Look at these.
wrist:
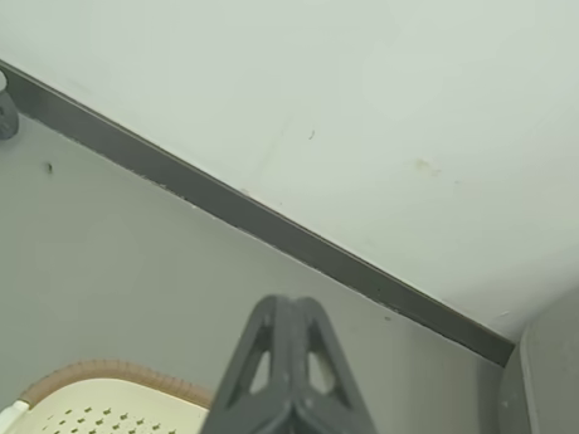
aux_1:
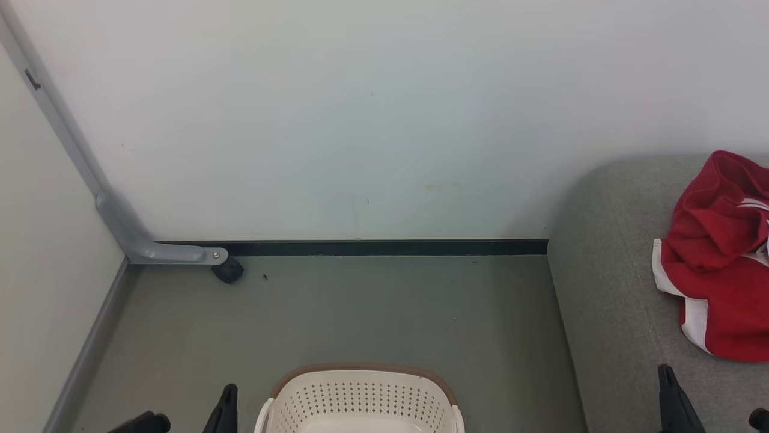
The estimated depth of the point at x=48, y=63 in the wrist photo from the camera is 69.6cm.
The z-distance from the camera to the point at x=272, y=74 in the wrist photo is 66.5cm.
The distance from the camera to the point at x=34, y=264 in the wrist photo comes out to 60.9cm.
